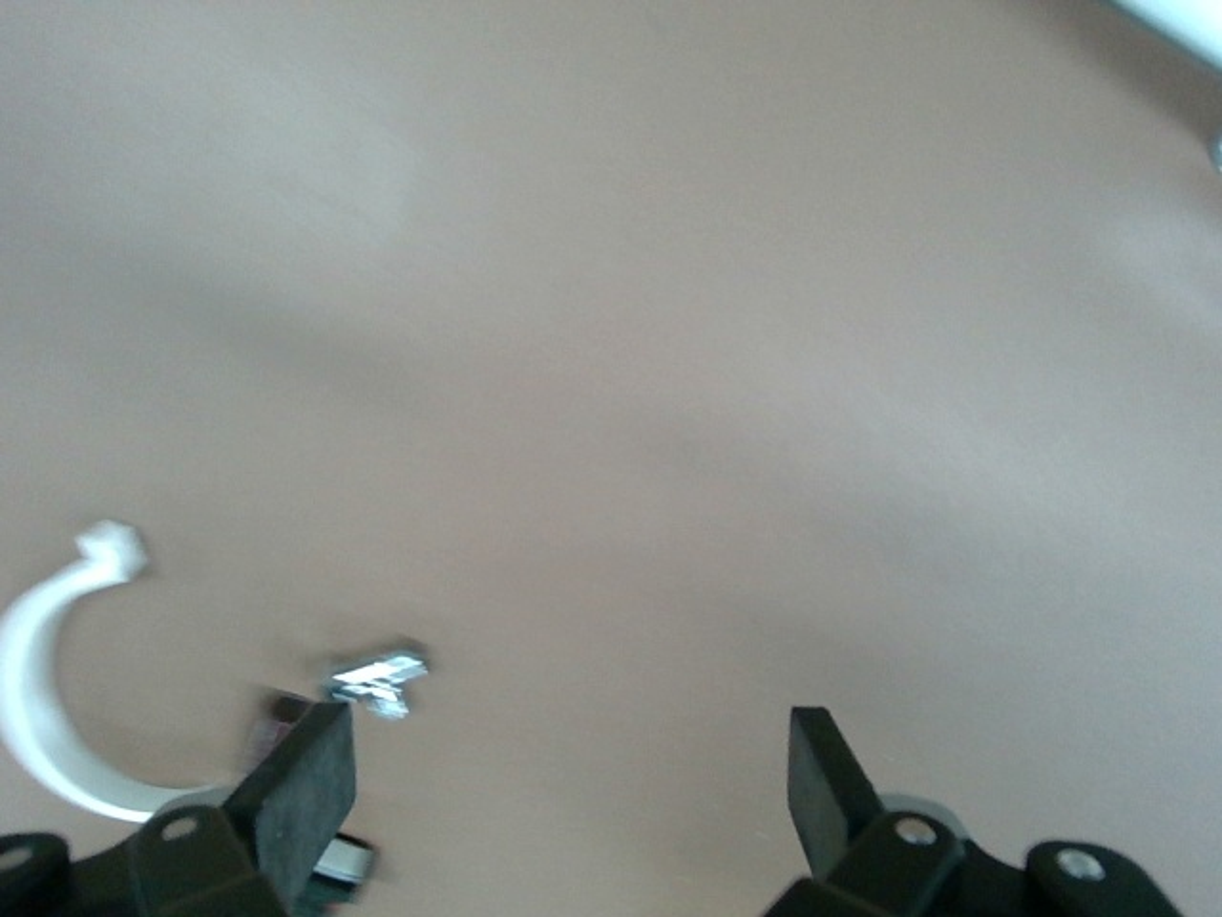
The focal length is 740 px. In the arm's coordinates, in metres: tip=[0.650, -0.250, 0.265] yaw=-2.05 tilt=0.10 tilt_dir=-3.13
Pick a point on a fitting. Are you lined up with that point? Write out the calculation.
Fitting: pixel (379, 677)
Spot straight below the gripper: (577, 493)
Gap right in the image ≈ -0.117 m
Gap up in the image ≈ -0.104 m
Image right, in the arm's axes = (cos(yaw), sin(yaw)) = (cos(-2.05), sin(-2.05)) = (-0.461, -0.887)
Image up, in the arm's axes = (-sin(yaw), cos(yaw)) = (0.887, -0.461)
Move = gap right * image right + gap up * image up = -0.117 * (-0.461, -0.887) + (-0.104) * (0.887, -0.461) = (-0.038, 0.152) m
Goal = tip + move = (0.650, -0.250) + (-0.038, 0.152) = (0.612, -0.098) m
Length of the move = sqrt((-0.038)^2 + 0.152^2) = 0.157 m
Lined up (within 0.02 m)? 0.157 >= 0.02, so no
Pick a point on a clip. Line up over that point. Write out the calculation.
Clip: pixel (50, 717)
Spot straight below the gripper: (577, 493)
Gap right in the image ≈ -0.318 m
Gap up in the image ≈ -0.129 m
Image right, in the arm's axes = (cos(yaw), sin(yaw)) = (cos(-2.05), sin(-2.05)) = (-0.461, -0.887)
Image up, in the arm's axes = (-sin(yaw), cos(yaw)) = (0.887, -0.461)
Move = gap right * image right + gap up * image up = -0.318 * (-0.461, -0.887) + (-0.129) * (0.887, -0.461) = (0.032, 0.342) m
Goal = tip + move = (0.650, -0.250) + (0.032, 0.342) = (0.682, 0.092) m
Length of the move = sqrt(0.032^2 + 0.342^2) = 0.343 m
Lined up before moving (within 0.02 m)? 0.343 >= 0.02, so no
